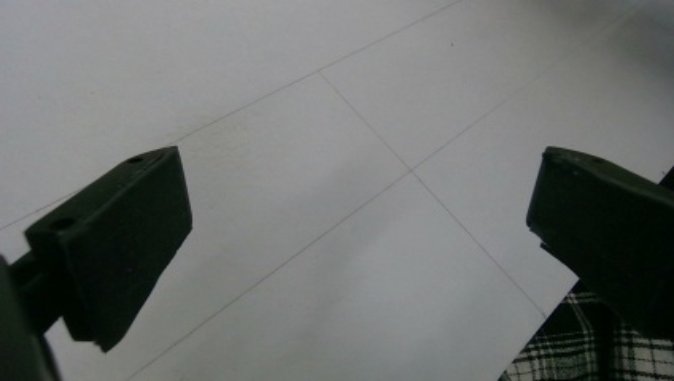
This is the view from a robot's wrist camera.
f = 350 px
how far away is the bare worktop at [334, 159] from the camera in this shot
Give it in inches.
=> It's roughly 8.1 inches from the lens.
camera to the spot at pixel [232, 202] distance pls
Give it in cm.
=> Its depth is about 18.4 centimeters.
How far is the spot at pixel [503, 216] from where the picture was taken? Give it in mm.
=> The depth is 206 millimeters.
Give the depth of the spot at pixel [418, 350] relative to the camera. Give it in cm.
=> Estimated at 16.7 centimeters.
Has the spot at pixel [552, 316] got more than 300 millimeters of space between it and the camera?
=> No.
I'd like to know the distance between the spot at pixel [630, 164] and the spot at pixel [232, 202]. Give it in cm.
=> I get 26.8 centimeters.
